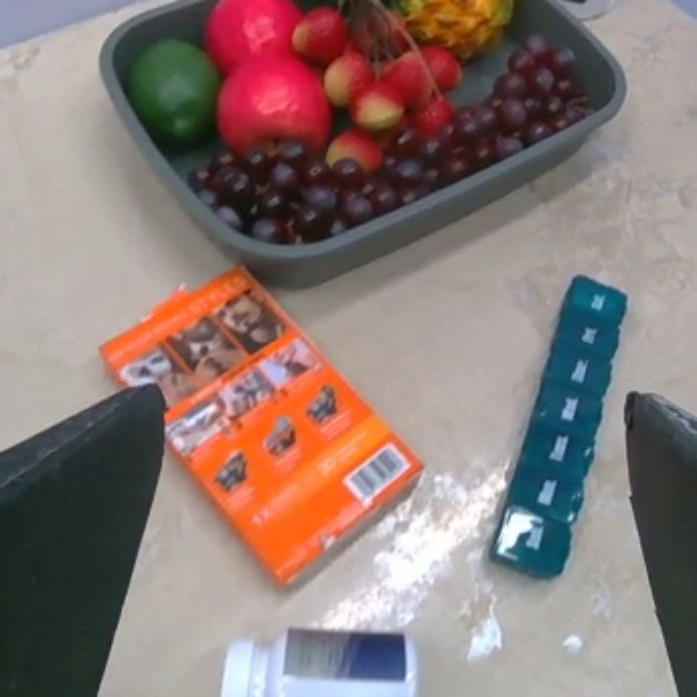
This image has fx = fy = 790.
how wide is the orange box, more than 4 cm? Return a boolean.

True

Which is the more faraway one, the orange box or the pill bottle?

orange box

